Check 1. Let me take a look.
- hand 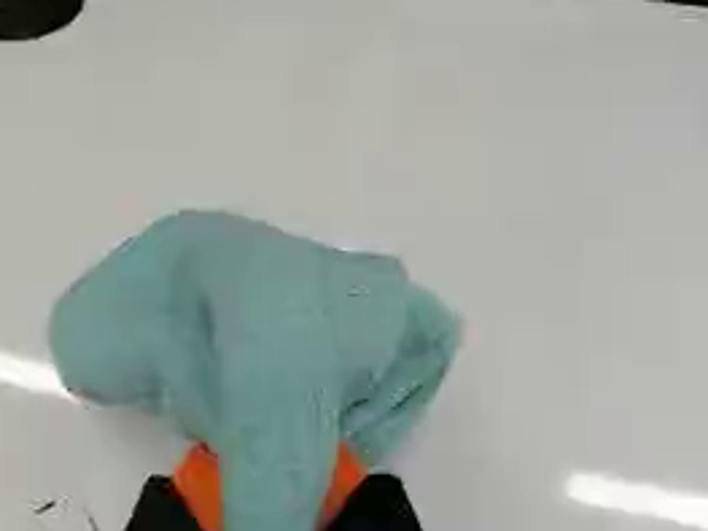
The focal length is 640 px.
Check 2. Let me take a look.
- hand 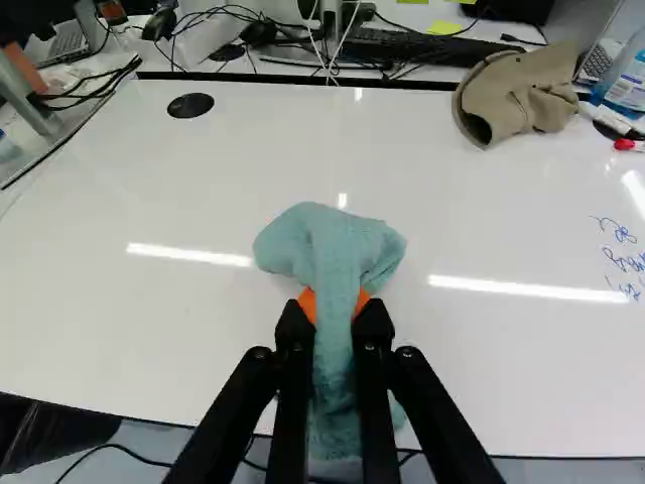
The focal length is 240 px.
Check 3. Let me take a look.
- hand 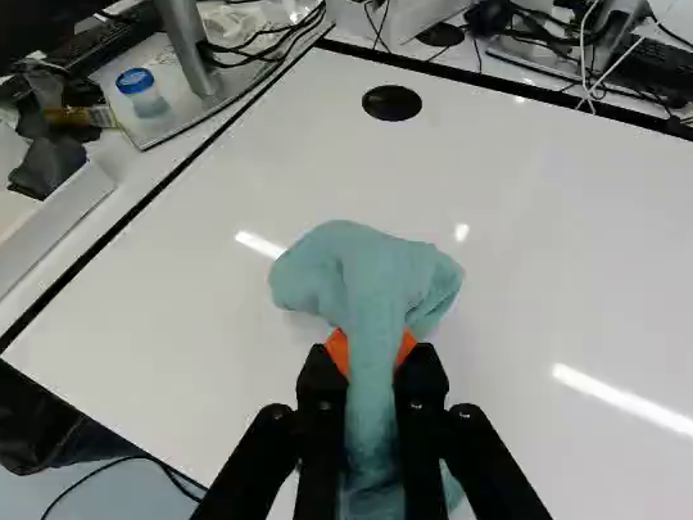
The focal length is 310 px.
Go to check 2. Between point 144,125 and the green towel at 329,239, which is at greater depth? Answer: Point 144,125.
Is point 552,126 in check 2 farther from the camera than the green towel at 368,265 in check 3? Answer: Yes.
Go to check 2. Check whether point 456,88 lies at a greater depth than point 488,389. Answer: Yes.
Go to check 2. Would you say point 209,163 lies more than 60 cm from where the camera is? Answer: No.
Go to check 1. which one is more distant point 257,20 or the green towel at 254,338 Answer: Point 257,20.
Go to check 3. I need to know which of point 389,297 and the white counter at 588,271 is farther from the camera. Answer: The white counter at 588,271.
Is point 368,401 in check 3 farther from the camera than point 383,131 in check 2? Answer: No.
